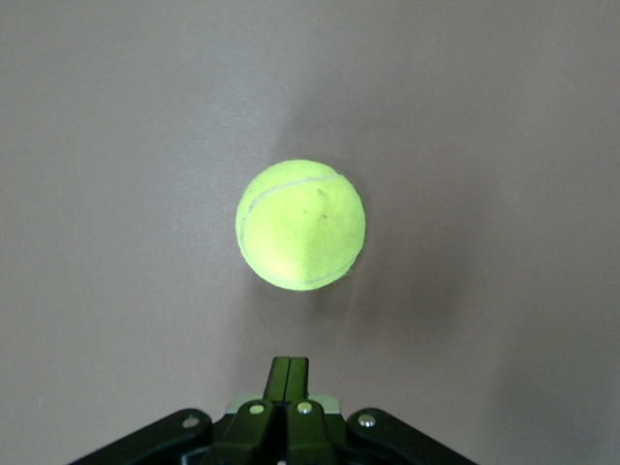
> what depth is the ball near [299, 225] at
(in inches) A rough figure will do.
Approximately 7 inches
> Given 4 inches, is the point at [148, 397] nearer the camera than that? Return a boolean.
False
> Tell me how far it is between the point at [93, 99] and the point at [325, 255]. (in inches) A rough figure will do.
Approximately 6 inches
> What's the distance to the point at [426, 203] from the camera position (inches)? A rough figure will do.
Approximately 9 inches
> Tell me which of the point at [321, 449] and the point at [518, 386] is more distant from the lens.
The point at [518, 386]
> Compute the depth of the point at [528, 327] in camera coordinates. (in inches) A rough figure will do.
Approximately 9 inches
